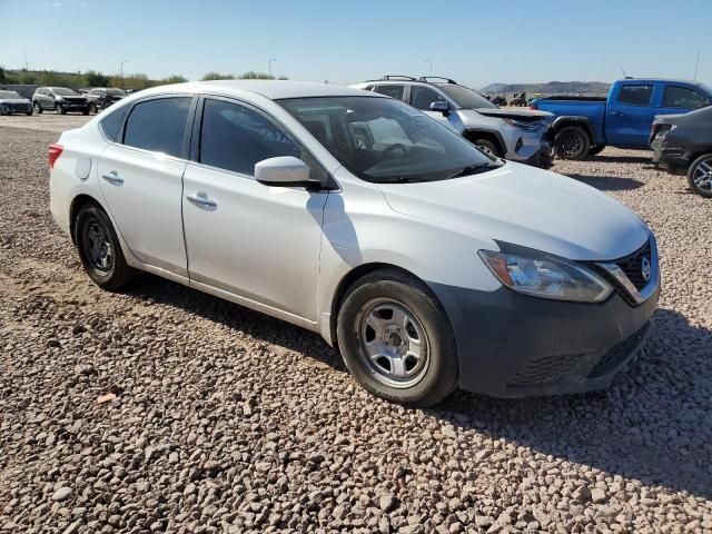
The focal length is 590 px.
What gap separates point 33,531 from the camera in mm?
2371

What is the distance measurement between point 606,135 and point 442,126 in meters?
10.3

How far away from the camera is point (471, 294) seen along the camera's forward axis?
279 cm

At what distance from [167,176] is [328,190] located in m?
1.34

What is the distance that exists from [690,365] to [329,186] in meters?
2.51

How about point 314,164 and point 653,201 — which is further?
point 653,201

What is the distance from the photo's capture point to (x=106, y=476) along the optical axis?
267 centimetres

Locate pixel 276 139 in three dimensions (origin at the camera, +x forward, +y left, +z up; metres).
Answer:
(3.59, 0.48, 0.78)

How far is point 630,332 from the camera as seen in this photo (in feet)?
9.64

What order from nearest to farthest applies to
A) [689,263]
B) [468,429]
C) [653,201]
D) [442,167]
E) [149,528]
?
1. [149,528]
2. [468,429]
3. [442,167]
4. [689,263]
5. [653,201]

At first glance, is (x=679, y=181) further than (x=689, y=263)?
Yes

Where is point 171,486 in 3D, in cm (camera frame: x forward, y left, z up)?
(261, 82, -97)

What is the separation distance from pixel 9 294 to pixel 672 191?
9.62m

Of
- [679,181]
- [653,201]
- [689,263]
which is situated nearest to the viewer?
[689,263]

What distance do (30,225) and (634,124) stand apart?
12.0m

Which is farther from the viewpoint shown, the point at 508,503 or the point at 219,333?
the point at 219,333

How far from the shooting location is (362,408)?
3.21 meters

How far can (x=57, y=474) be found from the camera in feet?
8.82

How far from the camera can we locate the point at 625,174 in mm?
11891

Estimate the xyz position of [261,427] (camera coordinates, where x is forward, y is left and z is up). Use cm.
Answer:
(304, 48, -83)

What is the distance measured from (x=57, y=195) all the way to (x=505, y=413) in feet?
13.3

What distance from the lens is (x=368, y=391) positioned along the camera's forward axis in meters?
3.31

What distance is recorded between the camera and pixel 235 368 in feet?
12.0
